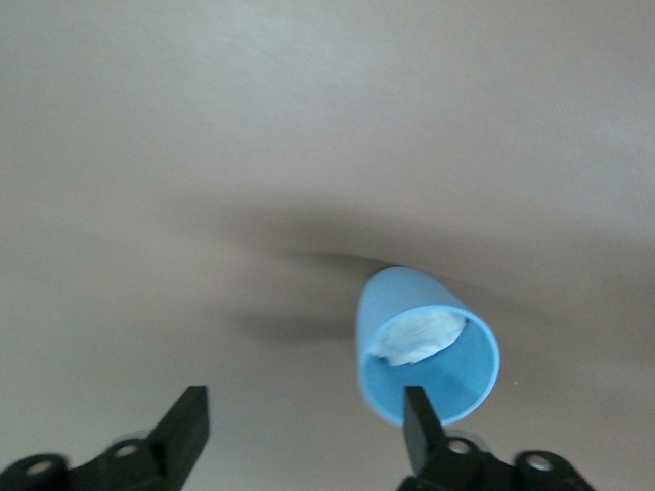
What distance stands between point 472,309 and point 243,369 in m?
0.197

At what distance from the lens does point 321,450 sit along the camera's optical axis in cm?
36.0

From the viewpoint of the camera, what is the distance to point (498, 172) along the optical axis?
293mm

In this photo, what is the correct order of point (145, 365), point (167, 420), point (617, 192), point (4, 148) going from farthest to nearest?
point (145, 365) → point (617, 192) → point (4, 148) → point (167, 420)

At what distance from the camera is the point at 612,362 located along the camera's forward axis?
34.3 centimetres

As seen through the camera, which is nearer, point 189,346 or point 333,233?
point 333,233

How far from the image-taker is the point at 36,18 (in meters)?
0.254

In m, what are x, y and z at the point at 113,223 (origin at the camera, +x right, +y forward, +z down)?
(-0.162, 0.294, -0.020)

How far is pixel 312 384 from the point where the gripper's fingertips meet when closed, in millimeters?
183

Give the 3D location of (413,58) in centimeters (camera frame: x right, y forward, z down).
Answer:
(5.7, 26.9, -13.0)

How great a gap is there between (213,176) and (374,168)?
0.117m

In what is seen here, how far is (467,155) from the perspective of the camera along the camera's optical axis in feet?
0.948

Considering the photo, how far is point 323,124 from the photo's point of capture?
0.279 metres

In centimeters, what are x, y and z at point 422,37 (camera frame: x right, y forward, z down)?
(6.2, 26.5, -14.3)

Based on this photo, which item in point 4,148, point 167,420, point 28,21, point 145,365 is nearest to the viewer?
point 167,420

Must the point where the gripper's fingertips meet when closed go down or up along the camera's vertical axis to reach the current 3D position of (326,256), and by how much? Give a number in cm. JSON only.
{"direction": "up", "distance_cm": 5.7}

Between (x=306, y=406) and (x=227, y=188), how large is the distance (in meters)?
0.198

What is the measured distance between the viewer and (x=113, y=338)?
1.051 feet

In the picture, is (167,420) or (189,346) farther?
(189,346)

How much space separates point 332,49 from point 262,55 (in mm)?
47

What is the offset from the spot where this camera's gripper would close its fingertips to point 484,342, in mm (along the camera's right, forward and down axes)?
(103, 74, -7)

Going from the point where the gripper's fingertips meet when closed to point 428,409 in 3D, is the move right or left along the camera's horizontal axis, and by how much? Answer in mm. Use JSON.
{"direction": "right", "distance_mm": 43}

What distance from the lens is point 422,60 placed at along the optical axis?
26.9 cm

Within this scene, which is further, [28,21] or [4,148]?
[4,148]

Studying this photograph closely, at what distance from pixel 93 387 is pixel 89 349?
3.6 cm

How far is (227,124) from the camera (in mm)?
277

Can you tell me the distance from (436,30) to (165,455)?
0.282m
